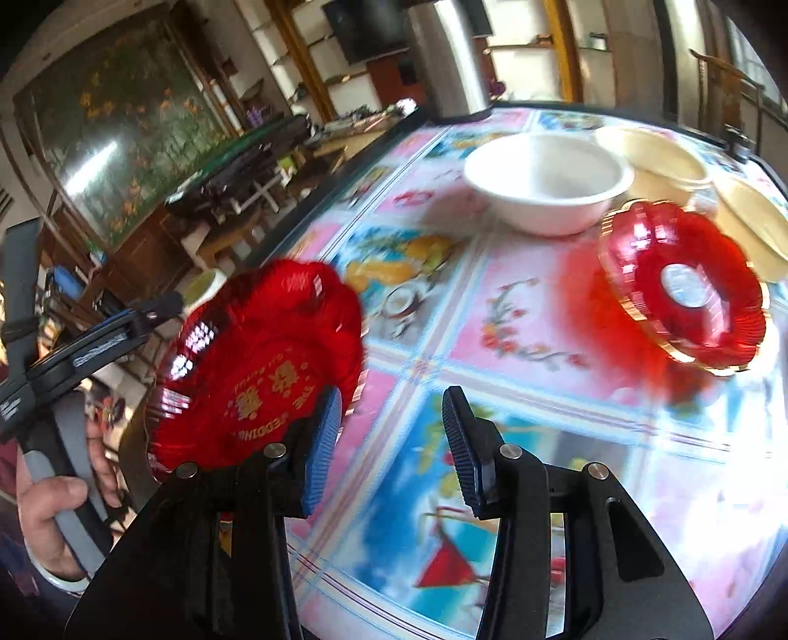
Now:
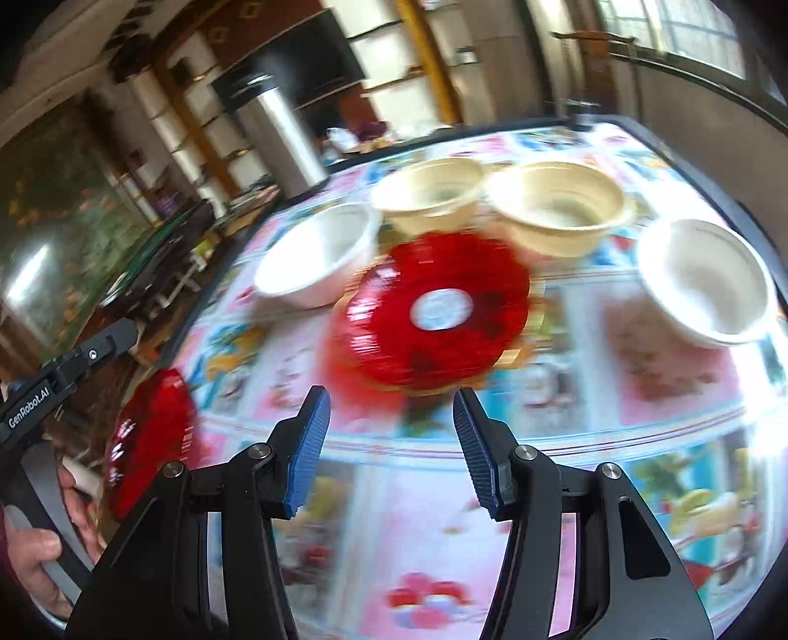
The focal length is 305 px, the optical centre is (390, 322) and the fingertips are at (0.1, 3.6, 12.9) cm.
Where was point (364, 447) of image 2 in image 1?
[635, 425]
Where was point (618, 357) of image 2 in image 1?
out of view
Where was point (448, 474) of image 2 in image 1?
[711, 466]
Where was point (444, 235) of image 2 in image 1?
[688, 212]
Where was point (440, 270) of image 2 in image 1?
[683, 245]
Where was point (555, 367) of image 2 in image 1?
[766, 377]
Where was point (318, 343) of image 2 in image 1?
[549, 279]
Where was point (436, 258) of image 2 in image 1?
[681, 232]
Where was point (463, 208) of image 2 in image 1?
[691, 192]
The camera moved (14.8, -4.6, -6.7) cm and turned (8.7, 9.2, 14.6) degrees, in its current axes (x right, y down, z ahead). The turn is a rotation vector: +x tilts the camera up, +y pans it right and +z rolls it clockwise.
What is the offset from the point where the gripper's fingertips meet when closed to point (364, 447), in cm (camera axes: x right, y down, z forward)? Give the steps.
Match in image 1: (635, 425)
Lens distortion: too large to triangulate
Depth by eye: about 20.3 cm
Right of the camera: about -1.8 cm
Down from the camera: about 8.9 cm
Offset = (right, down, depth) - fingertips = (-1.8, 8.9, 20.3) - (0.1, 3.6, 12.9) = (-1.9, 5.3, 7.4) cm
Would closing now pinch that exact spot? no
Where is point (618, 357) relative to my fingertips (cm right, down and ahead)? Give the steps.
Match in image 1: out of view, so can't triangulate
Depth by eye: about 17.0 cm
Right of the camera: about 16.1 cm
Down from the camera: about 2.5 cm
Offset = (right, down, depth) - fingertips = (16.1, 2.5, 17.0) - (0.1, 3.6, 12.9) = (16.0, -1.1, 4.1) cm
Would closing now pinch that exact spot? no
